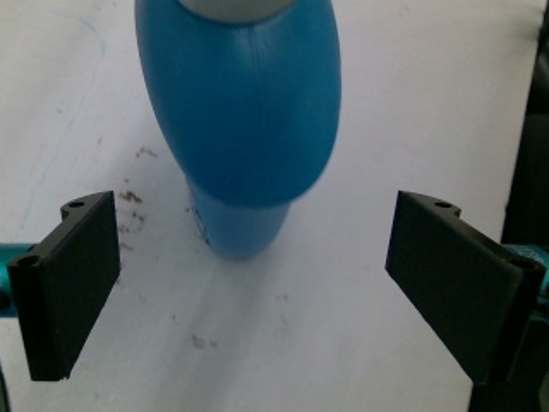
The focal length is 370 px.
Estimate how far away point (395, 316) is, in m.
0.23
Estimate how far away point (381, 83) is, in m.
0.27
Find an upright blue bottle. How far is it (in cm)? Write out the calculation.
Location: (235, 121)
Edge pixels: (162, 129), (337, 129)
Span in pixels = 337 − 162 = 175 px
Physical span ≈ 4.5 cm
Distance = focal length × physical span ÷ span in pixels = 370 × 4.5 ÷ 175 = 9.5 cm
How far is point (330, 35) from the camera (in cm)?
8.9
